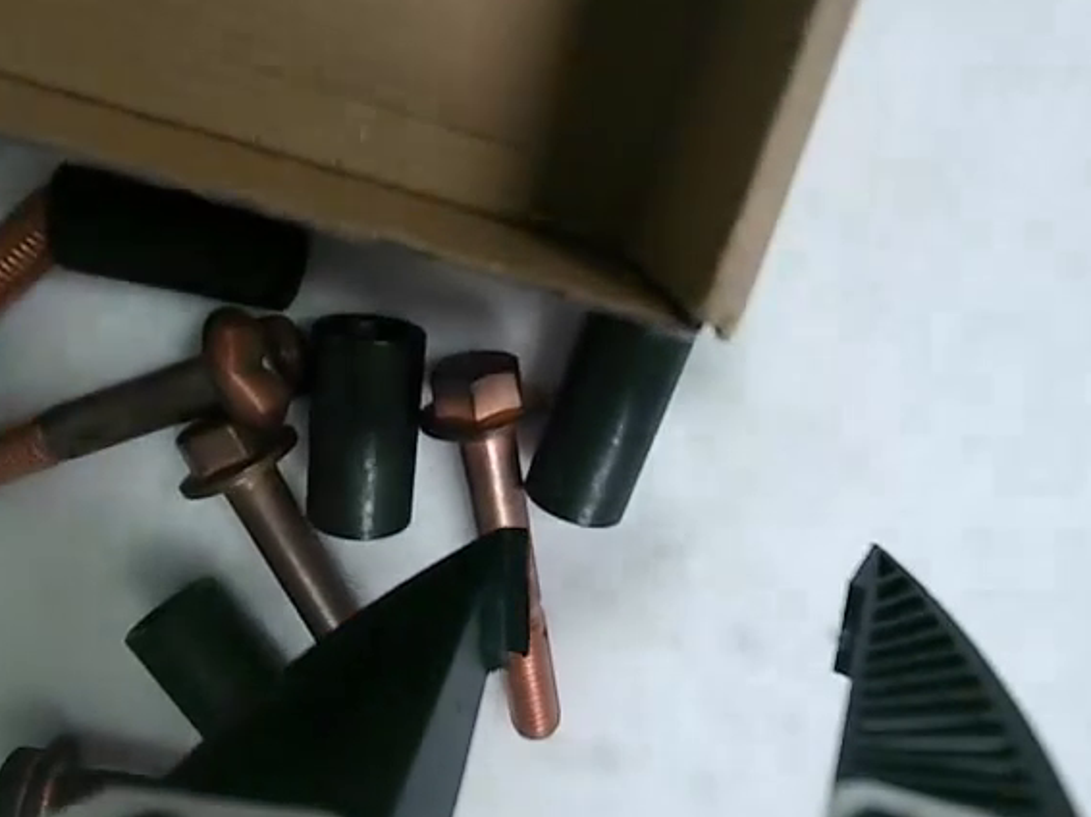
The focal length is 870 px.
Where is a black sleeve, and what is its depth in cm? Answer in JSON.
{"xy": [365, 426], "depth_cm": 13.9}
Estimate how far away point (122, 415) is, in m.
0.146
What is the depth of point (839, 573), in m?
0.156
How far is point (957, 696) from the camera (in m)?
0.096
